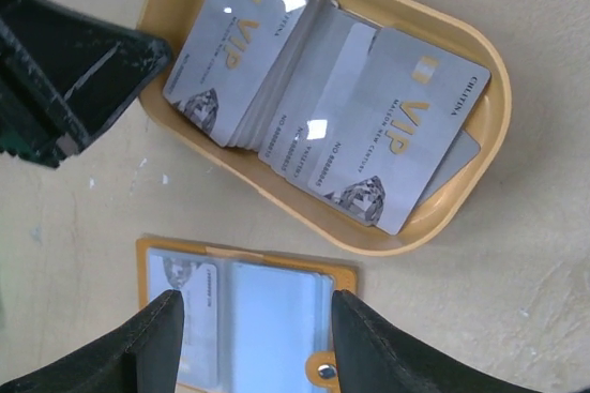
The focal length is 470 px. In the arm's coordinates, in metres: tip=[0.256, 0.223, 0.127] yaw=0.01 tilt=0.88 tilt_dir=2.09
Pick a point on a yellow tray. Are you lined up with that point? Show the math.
Yellow tray: pixel (168, 18)
Where the gripper would land if it went straight down: (370, 250)
Offset right in the picture ≈ -0.105 m
Offset up in the picture ≈ 0.124 m
Picture right, in the arm's axes = (cos(yaw), sin(yaw)) = (cos(0.01), sin(0.01)) = (1.000, 0.010)
Picture up, in the arm's axes = (-sin(yaw), cos(yaw)) = (-0.010, 1.000)
Move = offset right * picture right + offset up * picture up = -0.105 * (1.000, 0.010) + 0.124 * (-0.010, 1.000) = (-0.106, 0.123) m
Goal = tip + move = (0.256, 0.223) + (-0.106, 0.123) = (0.150, 0.346) m
Length of the move = sqrt((-0.106)^2 + 0.123^2) = 0.162 m
Lined up (within 0.02 m)? 0.162 >= 0.02, so no
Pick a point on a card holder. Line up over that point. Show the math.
Card holder: pixel (257, 357)
Where the gripper would land if it went straight down: (370, 250)
Offset right in the picture ≈ -0.065 m
Offset up in the picture ≈ -0.070 m
Picture right, in the arm's axes = (cos(yaw), sin(yaw)) = (cos(0.01), sin(0.01)) = (1.000, 0.010)
Picture up, in the arm's axes = (-sin(yaw), cos(yaw)) = (-0.010, 1.000)
Move = offset right * picture right + offset up * picture up = -0.065 * (1.000, 0.010) + (-0.070) * (-0.010, 1.000) = (-0.064, -0.071) m
Goal = tip + move = (0.256, 0.223) + (-0.064, -0.071) = (0.192, 0.152) m
Length of the move = sqrt((-0.064)^2 + (-0.071)^2) = 0.096 m
Lined up already (within 0.02 m)? 0.096 >= 0.02, so no
